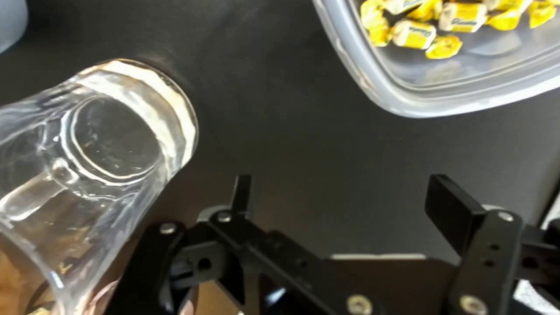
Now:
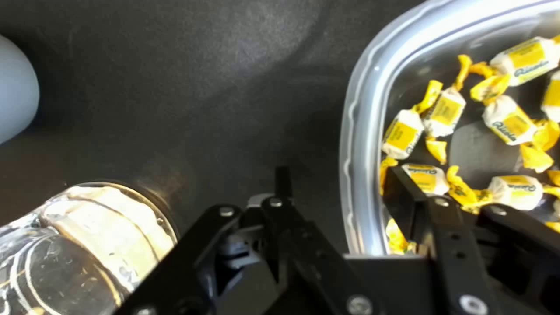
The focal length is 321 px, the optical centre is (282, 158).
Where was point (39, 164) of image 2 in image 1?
[51, 61]
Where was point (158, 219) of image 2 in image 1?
[166, 82]
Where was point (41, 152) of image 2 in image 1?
[49, 49]
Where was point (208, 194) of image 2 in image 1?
[200, 46]
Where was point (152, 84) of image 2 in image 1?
out of view
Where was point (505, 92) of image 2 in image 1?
out of view
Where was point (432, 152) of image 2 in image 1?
out of view
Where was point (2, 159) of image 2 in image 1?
[20, 66]
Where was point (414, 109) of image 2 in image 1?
out of view
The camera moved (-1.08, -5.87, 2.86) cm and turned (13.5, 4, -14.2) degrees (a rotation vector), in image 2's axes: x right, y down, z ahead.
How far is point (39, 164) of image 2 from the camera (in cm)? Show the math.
Same point in image 1: (51, 61)
Lens distortion: small
With the camera's turn undone = (51, 61) rotated by (-13.5, -4, 14.2) degrees = (53, 81)
Parallax in y = 81 - 164 = -83 px
Pixels from centre = 81 - 158 = -77 px
Depth = (focal length · move down - pixels from centre · move ahead) / parallax = (321 · (-5.87) - (-77) · 2.86) / (-83) = (-1884.27 - (-220.22)) / (-83) = -1664.05 / (-83) = 20.0 cm
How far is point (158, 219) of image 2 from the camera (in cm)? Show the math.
Same point in image 1: (166, 82)
Lens distortion: small
With the camera's turn undone = (166, 82) rotated by (-13.5, -4, 14.2) degrees = (158, 129)
Parallax in y = 129 - 219 = -90 px
Pixels from centre = 129 - 158 = -29 px
Depth = (focal length · move down - pixels from centre · move ahead) / parallax = (321 · (-5.87) - (-29) · 2.86) / (-90) = (-1884.27 - (-82.94)) / (-90) = -1801.33 / (-90) = 20.0 cm
